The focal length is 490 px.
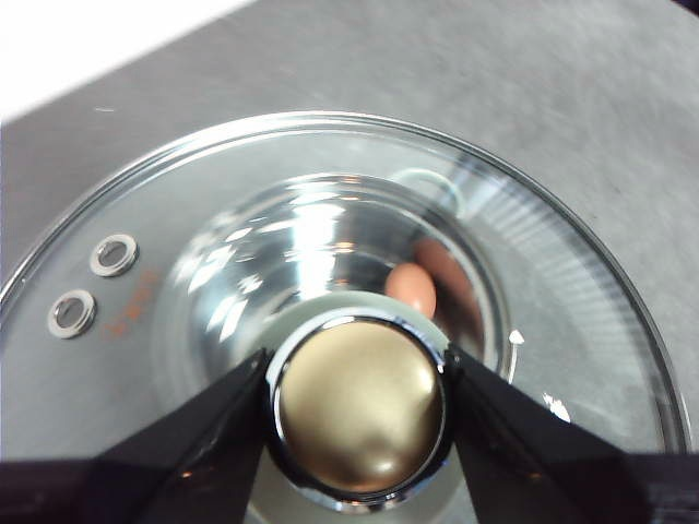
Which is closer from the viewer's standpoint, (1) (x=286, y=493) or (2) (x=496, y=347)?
(1) (x=286, y=493)

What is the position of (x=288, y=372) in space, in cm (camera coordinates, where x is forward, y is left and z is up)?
(10.9, 1.5, -2.4)

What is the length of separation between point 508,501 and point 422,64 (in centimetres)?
64.1

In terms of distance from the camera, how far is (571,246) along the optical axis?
0.215 meters

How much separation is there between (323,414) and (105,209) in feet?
0.496

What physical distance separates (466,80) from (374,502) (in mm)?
626

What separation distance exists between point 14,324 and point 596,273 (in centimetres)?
23.4

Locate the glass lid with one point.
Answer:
[218, 218]

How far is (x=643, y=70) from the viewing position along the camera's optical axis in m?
0.672

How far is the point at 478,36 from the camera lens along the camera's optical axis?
2.242 feet

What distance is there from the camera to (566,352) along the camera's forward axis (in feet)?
1.379

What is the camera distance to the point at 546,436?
3.30 inches

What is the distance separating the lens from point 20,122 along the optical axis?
0.565 metres

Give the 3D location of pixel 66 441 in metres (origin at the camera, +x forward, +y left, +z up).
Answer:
(0.404, 0.236, -0.145)

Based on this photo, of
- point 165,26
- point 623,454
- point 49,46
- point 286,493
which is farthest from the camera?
point 165,26

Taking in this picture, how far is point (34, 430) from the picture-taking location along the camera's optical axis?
40.3 cm

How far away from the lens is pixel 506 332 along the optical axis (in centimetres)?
34.2

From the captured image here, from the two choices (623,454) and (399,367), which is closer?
(623,454)
